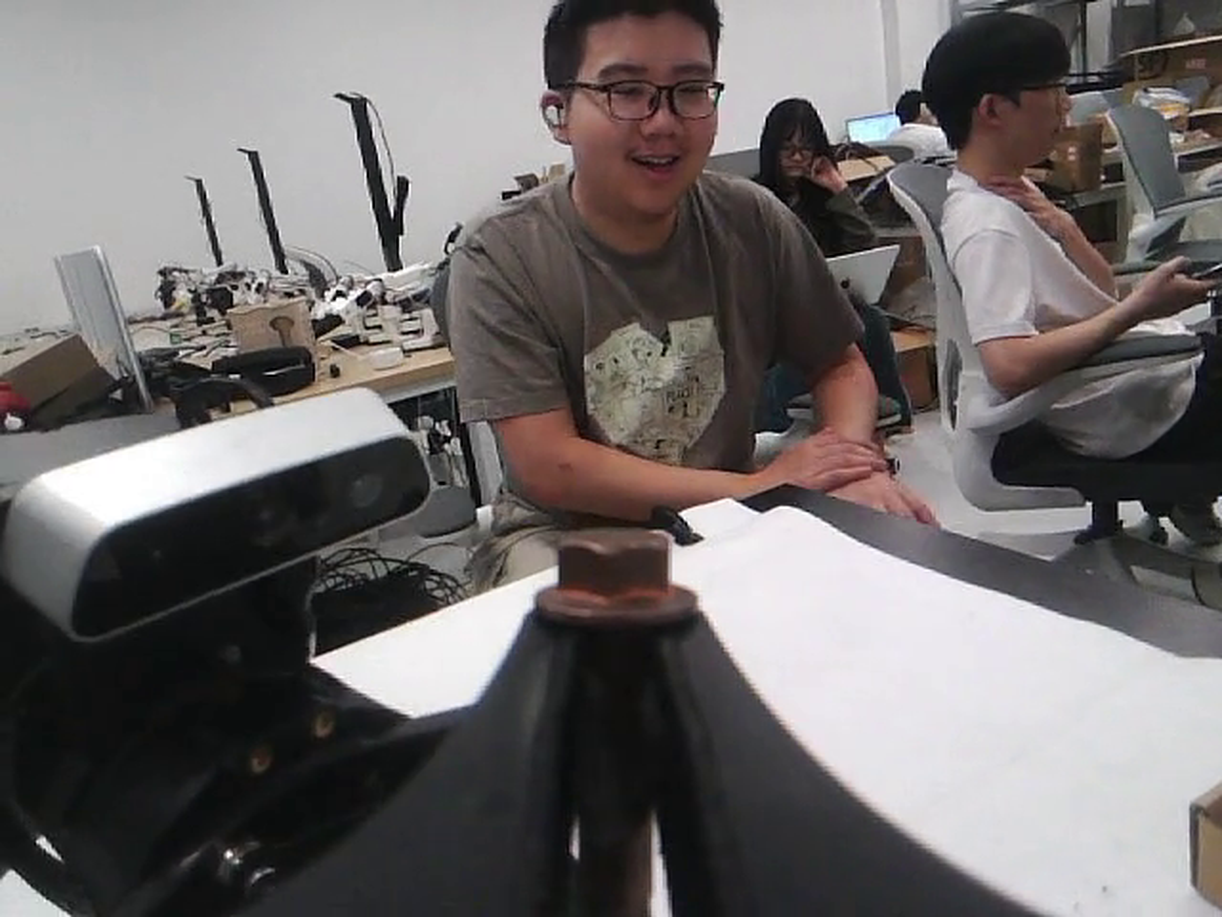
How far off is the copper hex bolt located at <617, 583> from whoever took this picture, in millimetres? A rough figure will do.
about 110 millimetres
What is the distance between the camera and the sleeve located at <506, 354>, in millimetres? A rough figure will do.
about 1101 millimetres
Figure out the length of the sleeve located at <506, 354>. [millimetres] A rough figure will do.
about 195 millimetres
